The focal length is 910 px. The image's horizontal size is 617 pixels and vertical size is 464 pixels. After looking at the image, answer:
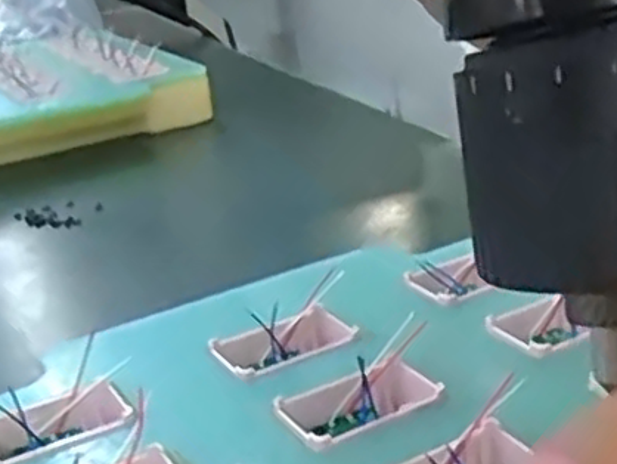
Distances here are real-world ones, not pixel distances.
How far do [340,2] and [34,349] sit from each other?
33.3 cm

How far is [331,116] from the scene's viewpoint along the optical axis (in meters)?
0.64

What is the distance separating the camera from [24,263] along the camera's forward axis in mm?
518

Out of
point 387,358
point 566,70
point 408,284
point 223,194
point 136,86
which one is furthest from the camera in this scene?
point 223,194

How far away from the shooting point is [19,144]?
18.68 inches

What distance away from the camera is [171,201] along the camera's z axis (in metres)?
0.57

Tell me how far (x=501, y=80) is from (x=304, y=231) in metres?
0.52

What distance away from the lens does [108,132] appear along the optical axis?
1.624 feet

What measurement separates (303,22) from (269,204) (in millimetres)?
199

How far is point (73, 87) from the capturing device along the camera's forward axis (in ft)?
1.65

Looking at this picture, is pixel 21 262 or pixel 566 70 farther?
pixel 21 262

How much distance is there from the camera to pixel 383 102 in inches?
25.83

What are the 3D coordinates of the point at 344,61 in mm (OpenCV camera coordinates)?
(26, -123, 670)

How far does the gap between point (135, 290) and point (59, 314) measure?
4.8cm

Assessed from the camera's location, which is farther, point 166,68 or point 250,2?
point 250,2

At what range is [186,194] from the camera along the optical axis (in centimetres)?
57.5

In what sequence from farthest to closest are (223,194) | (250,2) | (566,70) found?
(250,2), (223,194), (566,70)

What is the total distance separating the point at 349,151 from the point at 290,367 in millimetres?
450

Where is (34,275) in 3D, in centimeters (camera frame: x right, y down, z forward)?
(-15.9, 2.5, 52.7)

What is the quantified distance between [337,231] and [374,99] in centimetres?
10.0

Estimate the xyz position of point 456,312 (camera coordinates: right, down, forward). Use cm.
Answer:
(3.5, 1.9, 21.5)

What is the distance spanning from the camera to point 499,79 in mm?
109
